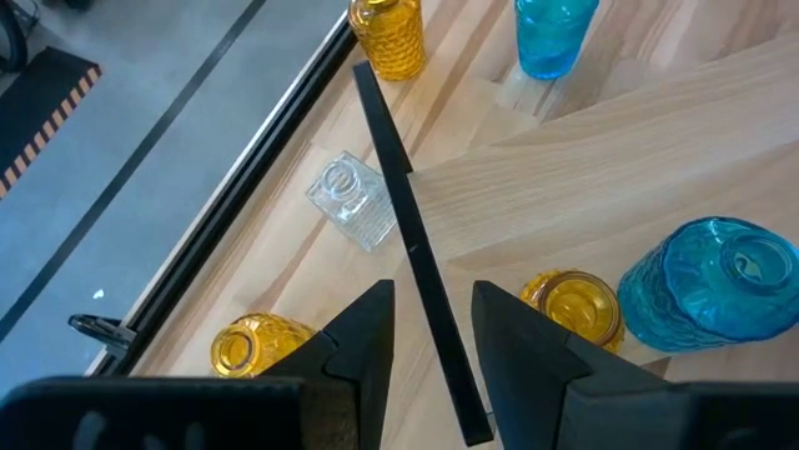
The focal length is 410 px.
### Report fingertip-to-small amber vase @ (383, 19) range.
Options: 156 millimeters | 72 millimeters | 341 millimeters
341 millimeters

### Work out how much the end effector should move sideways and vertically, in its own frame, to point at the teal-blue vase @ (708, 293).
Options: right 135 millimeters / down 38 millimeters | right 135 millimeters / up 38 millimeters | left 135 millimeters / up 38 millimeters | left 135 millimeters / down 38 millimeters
right 135 millimeters / down 38 millimeters

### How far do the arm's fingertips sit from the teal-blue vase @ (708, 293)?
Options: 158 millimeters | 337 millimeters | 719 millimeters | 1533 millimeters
158 millimeters

